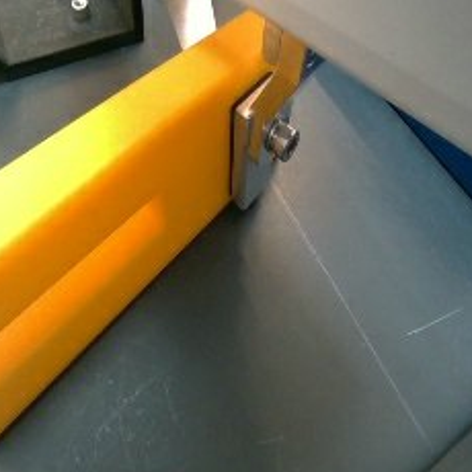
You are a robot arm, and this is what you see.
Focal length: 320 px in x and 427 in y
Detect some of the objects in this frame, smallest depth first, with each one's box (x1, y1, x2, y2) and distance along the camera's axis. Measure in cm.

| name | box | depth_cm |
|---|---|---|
| metal bolt | [265, 117, 300, 162] | 12.2 |
| metal bracket | [230, 23, 306, 209] | 12.2 |

